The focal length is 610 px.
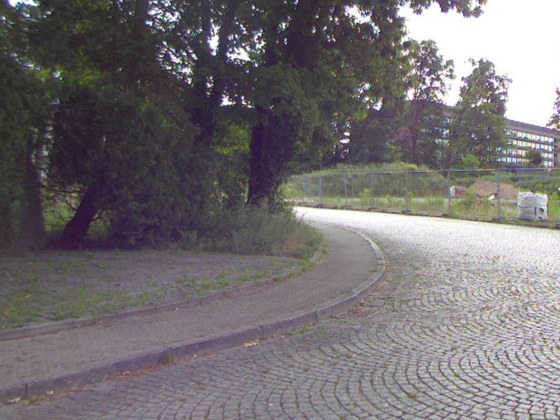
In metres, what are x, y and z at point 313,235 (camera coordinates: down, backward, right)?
(0.59, -14.91, 0.84)

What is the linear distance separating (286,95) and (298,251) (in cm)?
502

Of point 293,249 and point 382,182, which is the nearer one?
point 293,249

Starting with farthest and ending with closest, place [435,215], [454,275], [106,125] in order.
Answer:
[435,215]
[106,125]
[454,275]

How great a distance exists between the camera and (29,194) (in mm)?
12570

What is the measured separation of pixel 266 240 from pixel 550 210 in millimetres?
15470

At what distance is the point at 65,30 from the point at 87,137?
2.92m

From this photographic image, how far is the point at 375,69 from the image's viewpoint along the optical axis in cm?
1823

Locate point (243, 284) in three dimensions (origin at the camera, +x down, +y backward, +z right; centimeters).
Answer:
(101, -875, -49)

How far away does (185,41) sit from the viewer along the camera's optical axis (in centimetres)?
1371

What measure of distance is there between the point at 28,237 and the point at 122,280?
4.77 m

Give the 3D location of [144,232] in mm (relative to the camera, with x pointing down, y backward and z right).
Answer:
(429, -12648, -2692)

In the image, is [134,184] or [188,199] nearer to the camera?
[134,184]

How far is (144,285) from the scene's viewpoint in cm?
832

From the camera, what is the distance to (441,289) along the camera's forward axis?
8.89 m

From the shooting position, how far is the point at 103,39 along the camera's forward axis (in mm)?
12362

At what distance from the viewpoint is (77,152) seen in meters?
13.0

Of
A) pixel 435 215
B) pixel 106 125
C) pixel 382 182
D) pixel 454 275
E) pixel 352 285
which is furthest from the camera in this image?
pixel 382 182

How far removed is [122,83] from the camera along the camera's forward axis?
1268cm

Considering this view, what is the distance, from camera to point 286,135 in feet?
63.4

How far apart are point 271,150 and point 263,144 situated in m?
0.30

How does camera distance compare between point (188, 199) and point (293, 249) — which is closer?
point (293, 249)

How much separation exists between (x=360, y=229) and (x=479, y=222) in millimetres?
5418
